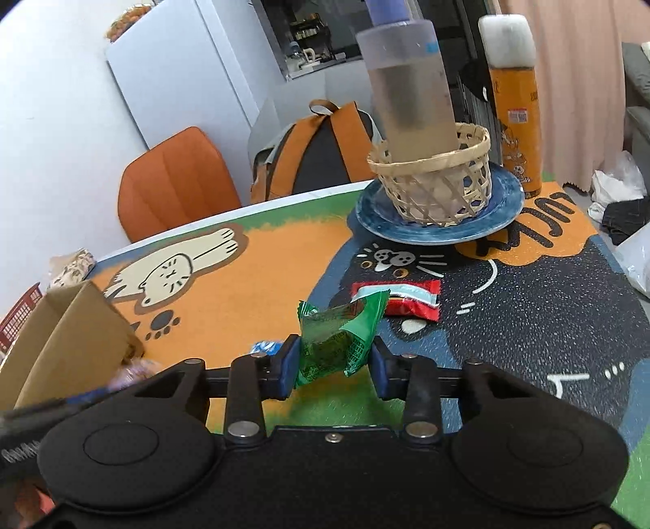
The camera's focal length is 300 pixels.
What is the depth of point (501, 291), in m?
0.20
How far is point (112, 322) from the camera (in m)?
0.23
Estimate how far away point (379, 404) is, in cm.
16.8
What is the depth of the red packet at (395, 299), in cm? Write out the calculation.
Actual span ~ 2.5 cm
Edge pixels: (395, 315), (396, 281)
Span in the image = sqrt((396 - 395)**2 + (315 - 281)**2) = 34 px
Depth = focal length * actual span / span in the image = 300 * 2.5 / 34 = 22.1 cm
